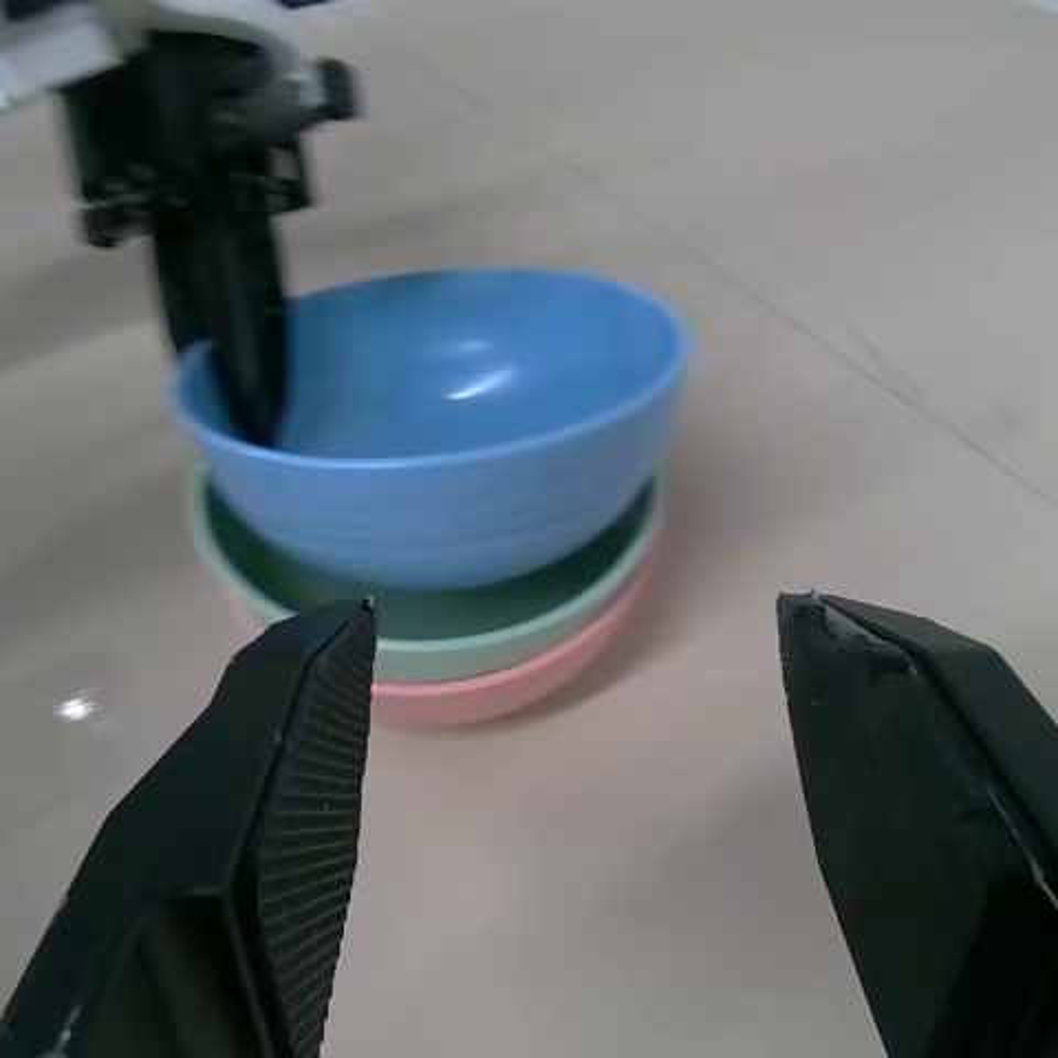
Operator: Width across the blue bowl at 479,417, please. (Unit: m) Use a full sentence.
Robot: The estimated width of the blue bowl at 479,417 is 0.117 meters.
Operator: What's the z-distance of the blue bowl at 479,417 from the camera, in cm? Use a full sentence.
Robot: Looking through the camera, the blue bowl at 479,417 is about 28.0 centimeters away.
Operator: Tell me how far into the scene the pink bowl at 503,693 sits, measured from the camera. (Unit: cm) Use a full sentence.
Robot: Along the camera's viewing axis, the pink bowl at 503,693 is 22.6 centimeters out.
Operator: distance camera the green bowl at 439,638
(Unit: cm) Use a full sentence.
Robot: The green bowl at 439,638 appears at a camera distance of 22.6 centimeters.
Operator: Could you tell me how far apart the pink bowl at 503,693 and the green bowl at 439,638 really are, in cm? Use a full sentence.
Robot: The pink bowl at 503,693 and the green bowl at 439,638 sit about 2.2 centimeters from each other.
